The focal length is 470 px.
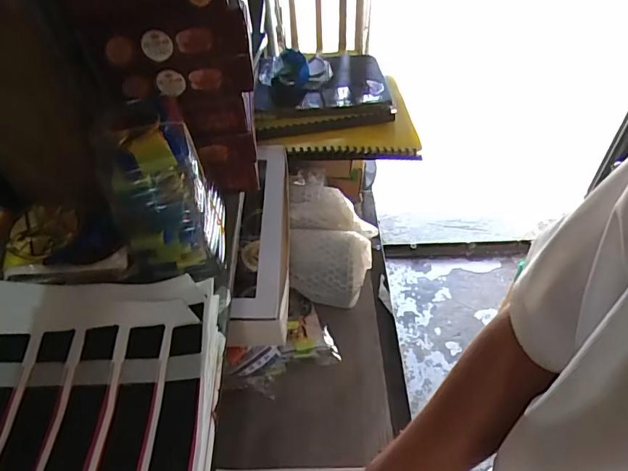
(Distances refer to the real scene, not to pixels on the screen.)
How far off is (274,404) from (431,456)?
10.33 inches

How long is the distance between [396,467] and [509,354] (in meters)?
0.154

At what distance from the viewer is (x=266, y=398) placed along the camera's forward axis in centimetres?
63.9

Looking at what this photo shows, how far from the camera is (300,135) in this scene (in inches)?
29.72

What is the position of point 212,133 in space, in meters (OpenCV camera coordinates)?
(-0.097, -0.097, 0.442)

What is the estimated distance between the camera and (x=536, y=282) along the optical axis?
37.5cm

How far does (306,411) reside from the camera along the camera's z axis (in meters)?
0.631

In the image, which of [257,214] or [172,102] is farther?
[257,214]

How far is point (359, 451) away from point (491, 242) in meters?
1.366

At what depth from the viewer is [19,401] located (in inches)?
13.39

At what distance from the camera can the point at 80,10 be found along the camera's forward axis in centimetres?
36.6

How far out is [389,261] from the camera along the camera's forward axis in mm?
1771

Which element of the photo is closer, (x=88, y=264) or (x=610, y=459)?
(x=610, y=459)

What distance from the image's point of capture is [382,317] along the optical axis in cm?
75.1

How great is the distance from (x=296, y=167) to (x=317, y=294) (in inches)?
8.20

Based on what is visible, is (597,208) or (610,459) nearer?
(610,459)

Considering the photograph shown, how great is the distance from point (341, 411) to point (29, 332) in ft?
1.322

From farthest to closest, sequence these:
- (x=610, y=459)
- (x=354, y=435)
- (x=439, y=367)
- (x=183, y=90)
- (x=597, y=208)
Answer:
(x=439, y=367)
(x=354, y=435)
(x=183, y=90)
(x=597, y=208)
(x=610, y=459)

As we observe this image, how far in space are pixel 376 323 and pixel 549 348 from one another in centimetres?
37.5

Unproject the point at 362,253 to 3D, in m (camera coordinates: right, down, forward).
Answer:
(0.072, 0.026, 0.687)

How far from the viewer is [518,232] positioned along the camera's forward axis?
177.9 cm

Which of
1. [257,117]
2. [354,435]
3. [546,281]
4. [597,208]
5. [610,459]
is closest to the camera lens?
[610,459]

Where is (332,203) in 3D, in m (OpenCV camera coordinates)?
(0.029, -0.050, 0.727)
